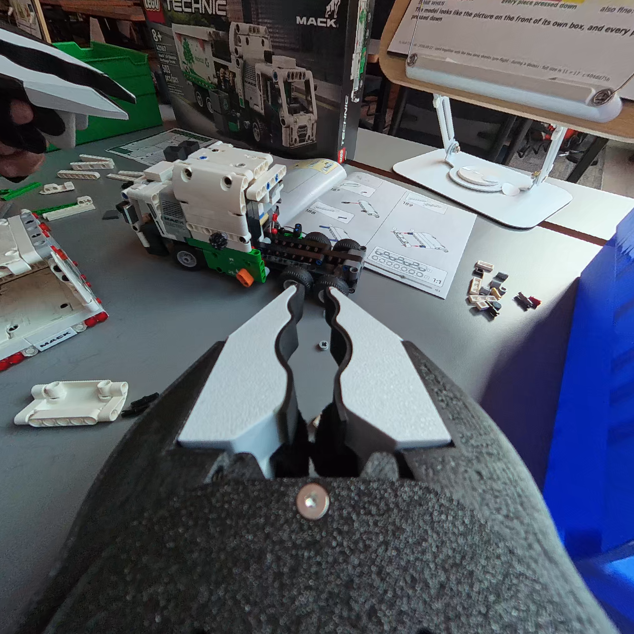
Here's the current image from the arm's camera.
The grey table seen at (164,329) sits 21.9 cm from the camera.
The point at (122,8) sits 236.4 cm from the camera.
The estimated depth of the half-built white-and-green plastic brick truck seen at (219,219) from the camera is 20.2 cm.
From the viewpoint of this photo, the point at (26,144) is 23.3 cm away.
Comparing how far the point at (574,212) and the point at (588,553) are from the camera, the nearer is the point at (588,553).
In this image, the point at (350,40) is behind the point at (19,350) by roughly 12.5 cm.
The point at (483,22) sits 27.4 cm from the camera.
